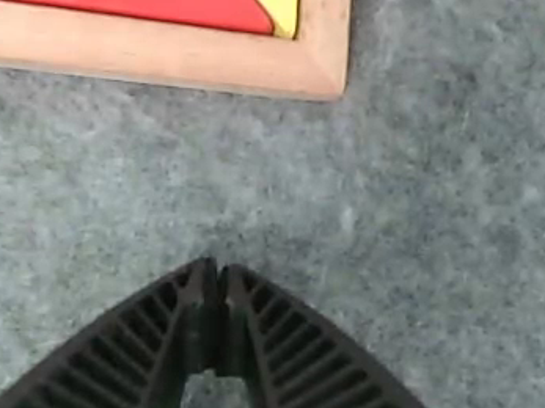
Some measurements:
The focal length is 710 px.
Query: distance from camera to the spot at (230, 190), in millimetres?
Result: Roughly 138 millimetres.
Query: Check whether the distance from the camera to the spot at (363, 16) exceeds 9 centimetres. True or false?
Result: true
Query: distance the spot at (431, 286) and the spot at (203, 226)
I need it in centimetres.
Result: approx 4.9 centimetres
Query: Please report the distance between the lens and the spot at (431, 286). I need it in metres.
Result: It's 0.147 metres away.
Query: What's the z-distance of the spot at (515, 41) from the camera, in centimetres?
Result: Close to 15.2 centimetres.
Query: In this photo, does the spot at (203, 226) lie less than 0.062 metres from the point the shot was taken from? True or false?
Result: false
